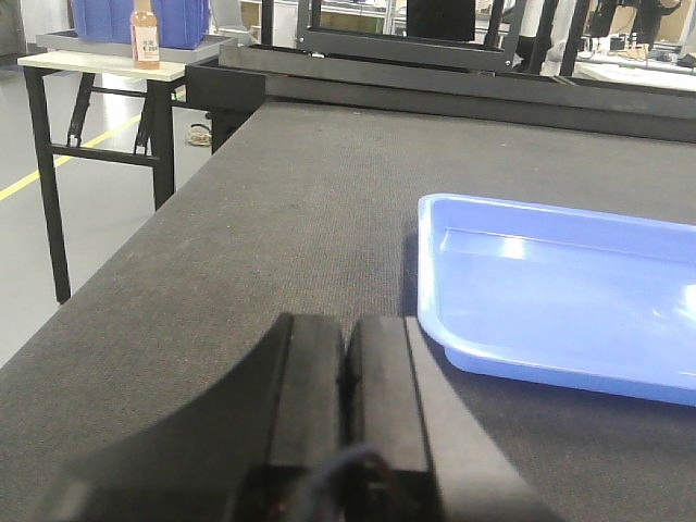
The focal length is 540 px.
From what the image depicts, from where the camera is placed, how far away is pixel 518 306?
1.333 feet

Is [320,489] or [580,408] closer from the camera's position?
[320,489]

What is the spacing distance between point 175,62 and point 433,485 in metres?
1.72

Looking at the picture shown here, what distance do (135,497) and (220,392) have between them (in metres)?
0.03

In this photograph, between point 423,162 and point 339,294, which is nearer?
point 339,294

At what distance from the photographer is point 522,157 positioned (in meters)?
0.80

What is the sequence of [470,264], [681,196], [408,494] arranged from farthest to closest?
[681,196], [470,264], [408,494]

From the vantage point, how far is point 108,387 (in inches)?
11.68

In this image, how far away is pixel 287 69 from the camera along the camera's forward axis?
1.06 m

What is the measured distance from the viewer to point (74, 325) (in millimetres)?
346

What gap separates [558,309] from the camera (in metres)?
0.41

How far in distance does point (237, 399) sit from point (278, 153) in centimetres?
67.0

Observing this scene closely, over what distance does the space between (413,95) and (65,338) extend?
849 millimetres

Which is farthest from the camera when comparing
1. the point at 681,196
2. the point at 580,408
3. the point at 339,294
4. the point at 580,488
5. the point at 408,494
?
the point at 681,196

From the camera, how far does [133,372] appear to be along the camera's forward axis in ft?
1.02

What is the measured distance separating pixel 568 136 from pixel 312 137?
0.46 m

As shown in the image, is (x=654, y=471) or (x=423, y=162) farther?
(x=423, y=162)

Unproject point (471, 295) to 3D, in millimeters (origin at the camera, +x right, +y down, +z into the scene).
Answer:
(106, 45, 418)

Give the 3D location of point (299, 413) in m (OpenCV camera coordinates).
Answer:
(-0.005, 0.026, 0.078)

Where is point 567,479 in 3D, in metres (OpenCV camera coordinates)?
(0.113, 0.118, 0.264)

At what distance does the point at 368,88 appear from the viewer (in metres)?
1.06

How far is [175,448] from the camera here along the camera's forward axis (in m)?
0.07

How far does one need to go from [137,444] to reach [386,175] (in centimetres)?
60.8
